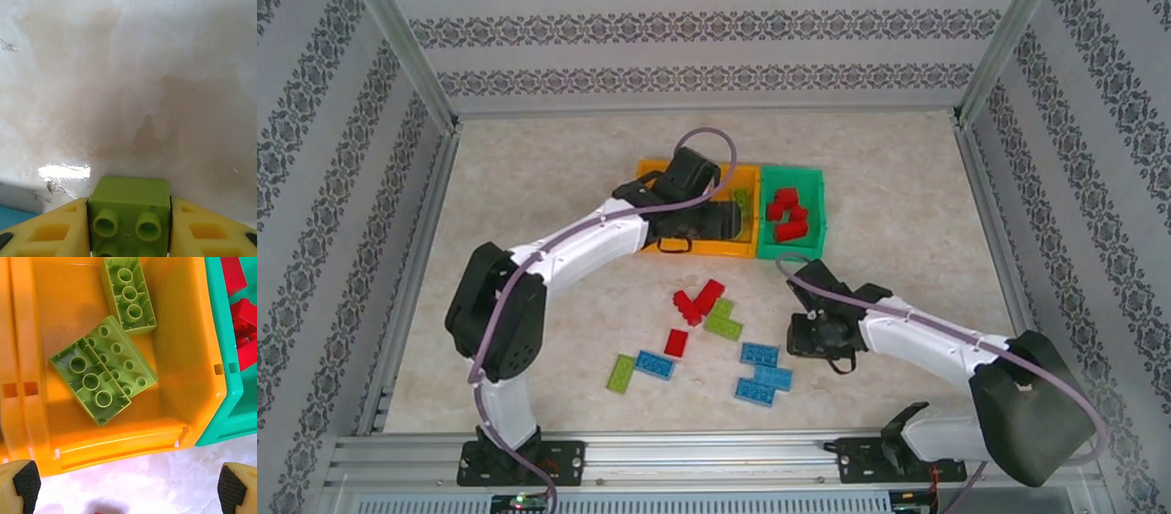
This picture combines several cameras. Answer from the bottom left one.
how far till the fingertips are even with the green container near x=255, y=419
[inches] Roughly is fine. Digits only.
4
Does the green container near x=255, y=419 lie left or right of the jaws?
right
